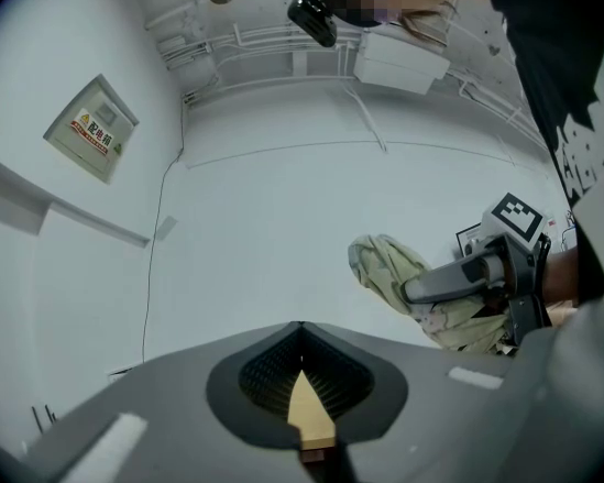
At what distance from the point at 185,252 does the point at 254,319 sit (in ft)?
2.150

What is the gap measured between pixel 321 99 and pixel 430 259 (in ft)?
5.737

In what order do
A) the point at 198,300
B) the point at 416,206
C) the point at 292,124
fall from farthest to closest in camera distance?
1. the point at 292,124
2. the point at 416,206
3. the point at 198,300

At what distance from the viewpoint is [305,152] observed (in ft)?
3.911

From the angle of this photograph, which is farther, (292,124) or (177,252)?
(292,124)

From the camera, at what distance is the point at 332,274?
93.4 centimetres

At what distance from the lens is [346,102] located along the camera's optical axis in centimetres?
136.6

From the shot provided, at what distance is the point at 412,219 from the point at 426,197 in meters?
0.264

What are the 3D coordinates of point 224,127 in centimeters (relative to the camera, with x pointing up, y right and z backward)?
(107.9, -71.9, -128.2)

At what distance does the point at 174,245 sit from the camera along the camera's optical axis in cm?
100.2

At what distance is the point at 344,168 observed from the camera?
1.141 meters

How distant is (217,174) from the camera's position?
1.156m

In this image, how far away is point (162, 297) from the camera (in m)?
0.896

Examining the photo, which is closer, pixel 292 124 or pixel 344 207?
pixel 344 207

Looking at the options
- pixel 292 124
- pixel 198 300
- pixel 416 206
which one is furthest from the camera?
pixel 292 124

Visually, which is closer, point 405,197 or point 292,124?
point 405,197

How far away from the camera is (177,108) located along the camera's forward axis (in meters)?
1.106

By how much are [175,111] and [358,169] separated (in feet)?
5.790

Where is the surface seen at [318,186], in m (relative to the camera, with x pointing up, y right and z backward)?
(0.379, 0.114, -1.101)

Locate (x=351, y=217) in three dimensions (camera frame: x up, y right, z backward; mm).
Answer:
(155, 318, -1031)

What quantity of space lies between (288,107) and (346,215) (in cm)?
124.1

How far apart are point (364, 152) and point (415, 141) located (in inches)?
23.88

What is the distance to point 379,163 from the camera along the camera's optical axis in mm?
1155
